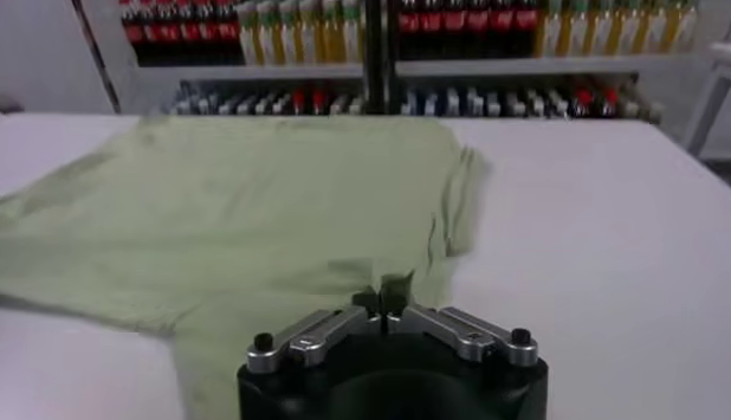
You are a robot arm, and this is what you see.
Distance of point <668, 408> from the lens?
0.234 m
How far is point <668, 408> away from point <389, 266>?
0.213 m
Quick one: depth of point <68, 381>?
0.273 m
